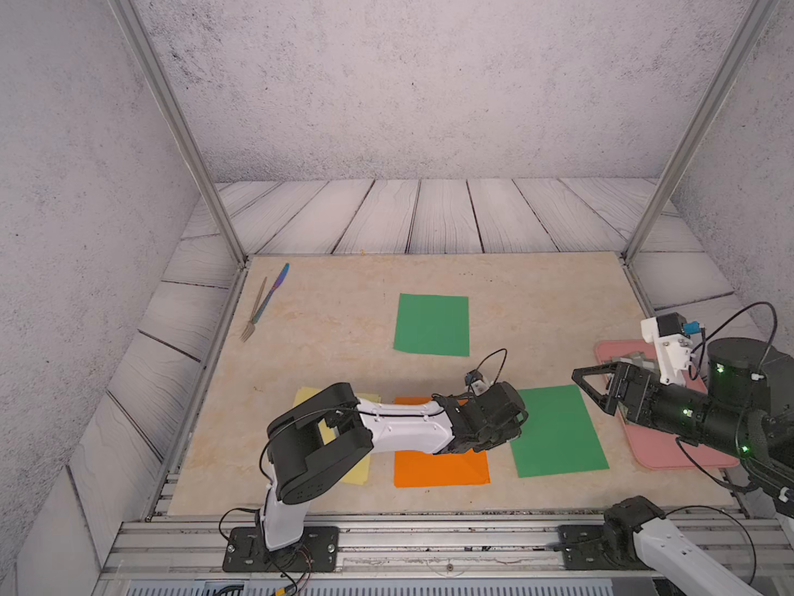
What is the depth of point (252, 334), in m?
1.06
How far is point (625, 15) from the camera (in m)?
0.80
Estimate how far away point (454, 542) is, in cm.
75.8
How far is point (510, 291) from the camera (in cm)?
115.4
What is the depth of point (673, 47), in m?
0.84
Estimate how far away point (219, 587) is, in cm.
72.9
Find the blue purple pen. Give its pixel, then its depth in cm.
(284, 271), 121.0 cm
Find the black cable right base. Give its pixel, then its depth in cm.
(753, 576), 71.7 cm
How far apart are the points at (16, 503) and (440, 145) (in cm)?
99.3
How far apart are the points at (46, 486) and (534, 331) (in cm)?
98.6
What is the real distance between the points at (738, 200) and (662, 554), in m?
0.70
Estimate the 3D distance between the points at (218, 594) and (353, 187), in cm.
90.9
